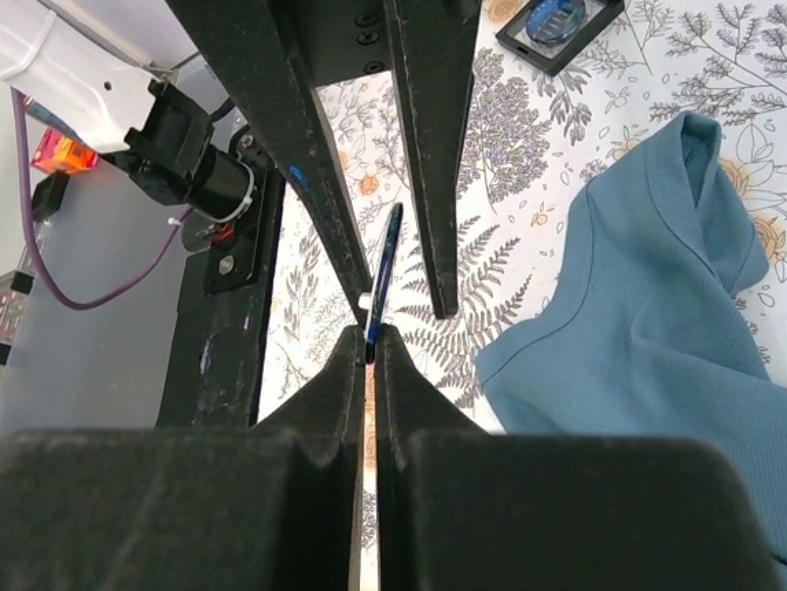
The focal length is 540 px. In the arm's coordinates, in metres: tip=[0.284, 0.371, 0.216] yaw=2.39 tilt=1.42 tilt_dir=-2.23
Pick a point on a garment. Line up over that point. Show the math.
Garment: at (640, 347)
Where the gripper would land: (568, 453)
Offset right in the picture: about 0.050 m
Offset up in the picture: about 0.040 m
Picture right, in the arm's axes = (cos(yaw), sin(yaw)) = (cos(2.39), sin(2.39)) = (-0.731, 0.683)
Picture up, in the arm's axes = (-sin(yaw), cos(yaw)) = (-0.683, -0.731)
Move = offset right * picture right + offset up * picture up = 0.050 * (-0.731, 0.683) + 0.040 * (-0.683, -0.731) = (-0.064, 0.005) m
Goal = tip + move = (0.284, 0.371) + (-0.064, 0.005) = (0.220, 0.376) m
Length of the move = sqrt((-0.064)^2 + 0.005^2) = 0.064 m
Lined up already (within 0.02 m)? 0.064 >= 0.02, so no
